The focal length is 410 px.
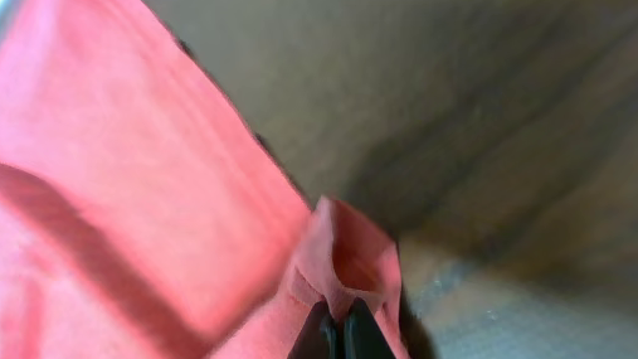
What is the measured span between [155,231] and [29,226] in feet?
0.283

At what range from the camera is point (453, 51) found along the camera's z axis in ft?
0.474

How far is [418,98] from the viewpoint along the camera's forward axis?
0.150 m

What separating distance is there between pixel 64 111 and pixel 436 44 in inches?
9.49

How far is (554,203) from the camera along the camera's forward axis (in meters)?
0.124

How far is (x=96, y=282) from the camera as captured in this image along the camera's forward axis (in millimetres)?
212

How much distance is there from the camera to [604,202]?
11.7 centimetres

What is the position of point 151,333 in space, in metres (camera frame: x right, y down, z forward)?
(-0.080, 0.074, 0.199)

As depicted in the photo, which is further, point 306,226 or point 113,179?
point 113,179

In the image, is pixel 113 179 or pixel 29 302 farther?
pixel 29 302

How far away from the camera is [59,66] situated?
276mm

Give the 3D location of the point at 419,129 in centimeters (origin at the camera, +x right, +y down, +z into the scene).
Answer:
(3.7, -1.9, 14.9)

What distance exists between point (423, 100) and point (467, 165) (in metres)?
0.029

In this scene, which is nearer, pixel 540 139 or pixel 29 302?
pixel 540 139

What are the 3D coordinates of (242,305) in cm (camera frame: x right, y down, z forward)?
(-3.4, 5.6, 18.4)

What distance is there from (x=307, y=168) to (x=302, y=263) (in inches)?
1.57

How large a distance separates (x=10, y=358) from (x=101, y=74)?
20.2 cm

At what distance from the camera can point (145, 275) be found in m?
0.216

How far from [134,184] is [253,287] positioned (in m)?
0.098

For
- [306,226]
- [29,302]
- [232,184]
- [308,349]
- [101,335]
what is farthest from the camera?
[29,302]

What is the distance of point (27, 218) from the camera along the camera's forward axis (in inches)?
9.72

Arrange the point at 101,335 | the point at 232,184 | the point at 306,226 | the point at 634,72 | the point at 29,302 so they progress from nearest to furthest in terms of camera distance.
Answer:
the point at 634,72
the point at 306,226
the point at 232,184
the point at 101,335
the point at 29,302

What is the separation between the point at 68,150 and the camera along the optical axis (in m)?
0.265
